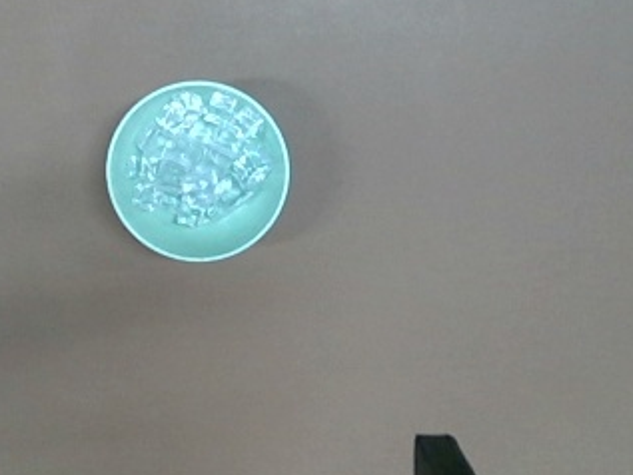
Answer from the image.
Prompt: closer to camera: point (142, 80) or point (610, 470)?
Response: Point (142, 80).

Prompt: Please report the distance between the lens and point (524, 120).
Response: 62.6 cm.

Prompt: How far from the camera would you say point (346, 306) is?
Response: 64.8 cm.

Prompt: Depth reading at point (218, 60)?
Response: 59.0 cm.

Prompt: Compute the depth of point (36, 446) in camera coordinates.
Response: 65.0 cm.

